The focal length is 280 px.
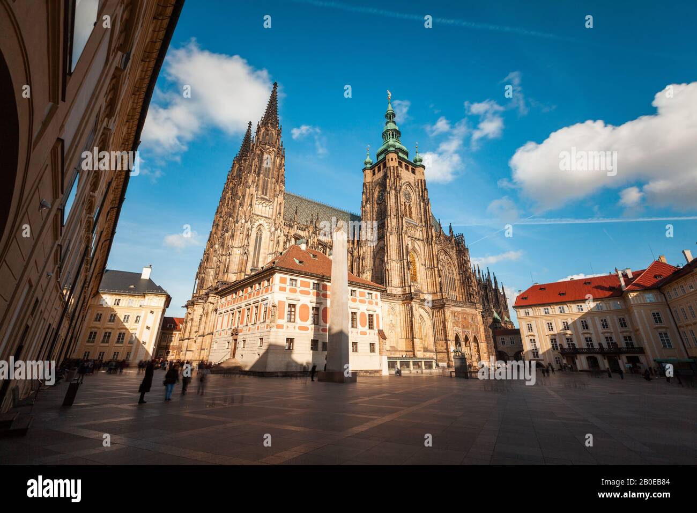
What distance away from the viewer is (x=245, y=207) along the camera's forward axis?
154 ft

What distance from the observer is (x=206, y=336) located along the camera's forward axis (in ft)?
143

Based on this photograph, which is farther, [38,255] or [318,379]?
[318,379]

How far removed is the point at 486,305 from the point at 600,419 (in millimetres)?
73325

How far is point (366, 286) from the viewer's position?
3425cm

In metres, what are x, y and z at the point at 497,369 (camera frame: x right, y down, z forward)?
(20.44, 15.52, 38.50)

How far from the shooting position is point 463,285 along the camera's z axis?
5859 centimetres

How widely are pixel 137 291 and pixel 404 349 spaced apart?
160ft

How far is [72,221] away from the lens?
26.9 feet

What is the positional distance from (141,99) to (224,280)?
36.5 metres

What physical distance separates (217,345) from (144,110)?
3006 cm

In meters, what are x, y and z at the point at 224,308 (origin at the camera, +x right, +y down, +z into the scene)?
(-15.84, 6.67, 35.91)

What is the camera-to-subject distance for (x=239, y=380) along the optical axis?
22.3 meters

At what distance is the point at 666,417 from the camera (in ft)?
26.6

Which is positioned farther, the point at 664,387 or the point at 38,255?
the point at 664,387

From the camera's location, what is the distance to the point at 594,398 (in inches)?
482

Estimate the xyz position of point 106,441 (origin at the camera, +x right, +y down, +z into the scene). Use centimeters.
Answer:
(-416, 318, 483)

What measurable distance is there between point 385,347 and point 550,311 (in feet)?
102

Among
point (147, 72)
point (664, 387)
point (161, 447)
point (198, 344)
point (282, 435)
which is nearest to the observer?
point (161, 447)

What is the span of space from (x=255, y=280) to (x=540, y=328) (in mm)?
46791

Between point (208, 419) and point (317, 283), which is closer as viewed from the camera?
point (208, 419)

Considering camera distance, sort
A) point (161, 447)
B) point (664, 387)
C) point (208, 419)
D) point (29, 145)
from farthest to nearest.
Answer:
point (664, 387) > point (208, 419) > point (161, 447) > point (29, 145)
